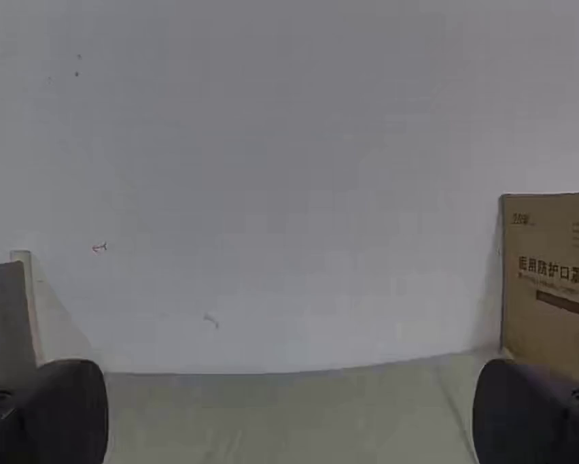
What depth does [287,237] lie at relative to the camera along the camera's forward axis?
110.1 cm

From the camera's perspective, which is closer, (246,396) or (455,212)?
(246,396)

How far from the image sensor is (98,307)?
108.1 cm

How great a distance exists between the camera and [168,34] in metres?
1.046

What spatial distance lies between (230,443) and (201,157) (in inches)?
29.61

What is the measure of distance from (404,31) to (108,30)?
953mm

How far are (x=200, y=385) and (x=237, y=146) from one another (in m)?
0.686

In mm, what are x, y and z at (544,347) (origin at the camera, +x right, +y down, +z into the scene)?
(715, 344, 920)

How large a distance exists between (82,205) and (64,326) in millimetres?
392

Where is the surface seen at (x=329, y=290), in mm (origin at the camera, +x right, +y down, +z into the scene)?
(117, 170, 1116)

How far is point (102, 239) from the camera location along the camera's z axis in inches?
42.20

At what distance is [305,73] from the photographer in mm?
1077

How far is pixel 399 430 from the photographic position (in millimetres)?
747

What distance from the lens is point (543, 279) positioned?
937mm

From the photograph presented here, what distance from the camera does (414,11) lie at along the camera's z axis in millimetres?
1078

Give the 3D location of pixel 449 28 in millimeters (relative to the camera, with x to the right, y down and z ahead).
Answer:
(534, -662, 1086)

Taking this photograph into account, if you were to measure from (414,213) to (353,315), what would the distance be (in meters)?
0.352

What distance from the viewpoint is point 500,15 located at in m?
1.086

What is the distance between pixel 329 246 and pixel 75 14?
3.702 ft

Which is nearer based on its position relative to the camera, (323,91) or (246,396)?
(246,396)

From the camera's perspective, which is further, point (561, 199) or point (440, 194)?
point (440, 194)
